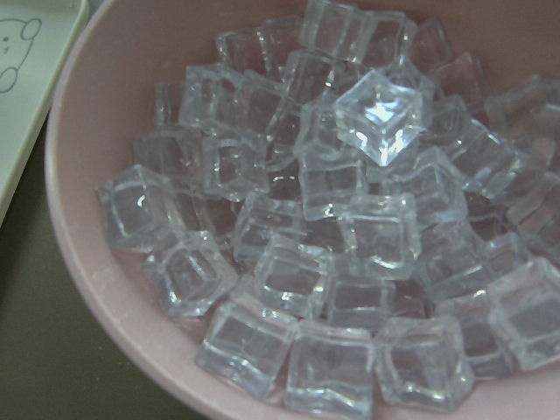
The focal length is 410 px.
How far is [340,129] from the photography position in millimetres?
164

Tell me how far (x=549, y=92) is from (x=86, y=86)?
0.583 feet

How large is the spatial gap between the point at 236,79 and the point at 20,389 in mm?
177

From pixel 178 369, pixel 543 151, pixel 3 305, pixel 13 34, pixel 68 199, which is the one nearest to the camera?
pixel 178 369

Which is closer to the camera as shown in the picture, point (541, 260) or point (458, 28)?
point (541, 260)

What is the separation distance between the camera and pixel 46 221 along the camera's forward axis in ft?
0.725

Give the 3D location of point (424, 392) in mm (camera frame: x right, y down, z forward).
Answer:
(43, 53, 120)

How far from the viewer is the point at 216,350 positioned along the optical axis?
12.3 centimetres

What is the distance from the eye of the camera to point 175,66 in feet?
0.589

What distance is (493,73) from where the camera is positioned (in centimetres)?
17.8

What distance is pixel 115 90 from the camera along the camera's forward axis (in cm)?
15.8

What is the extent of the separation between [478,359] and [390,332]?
0.090 feet

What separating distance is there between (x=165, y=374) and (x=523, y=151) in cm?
15.2

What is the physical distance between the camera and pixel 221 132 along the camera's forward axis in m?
0.172

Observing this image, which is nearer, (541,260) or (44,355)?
(541,260)

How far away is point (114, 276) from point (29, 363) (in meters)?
0.114

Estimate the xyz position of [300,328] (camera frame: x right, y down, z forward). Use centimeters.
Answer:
(0.6, 3.7, 12.8)

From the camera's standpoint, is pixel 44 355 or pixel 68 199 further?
pixel 44 355

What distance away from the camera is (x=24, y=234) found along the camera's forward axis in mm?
219

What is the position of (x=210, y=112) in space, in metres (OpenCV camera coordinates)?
(-0.029, -0.042, 0.170)

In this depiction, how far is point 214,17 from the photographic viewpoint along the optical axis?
0.182 metres

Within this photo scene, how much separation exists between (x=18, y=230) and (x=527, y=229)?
24.4 centimetres

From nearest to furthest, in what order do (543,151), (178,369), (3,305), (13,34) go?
(178,369) → (543,151) → (3,305) → (13,34)
